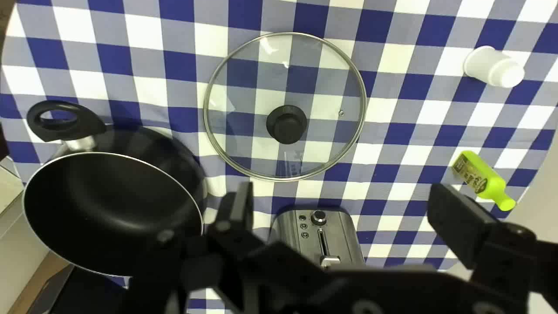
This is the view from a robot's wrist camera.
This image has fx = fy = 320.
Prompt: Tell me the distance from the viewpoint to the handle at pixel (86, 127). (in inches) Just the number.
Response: 14.8

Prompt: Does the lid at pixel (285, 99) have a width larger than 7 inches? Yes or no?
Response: Yes.

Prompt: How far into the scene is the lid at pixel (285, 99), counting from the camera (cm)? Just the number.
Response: 48.2

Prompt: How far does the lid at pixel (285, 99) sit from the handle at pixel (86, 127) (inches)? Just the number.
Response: 10.4

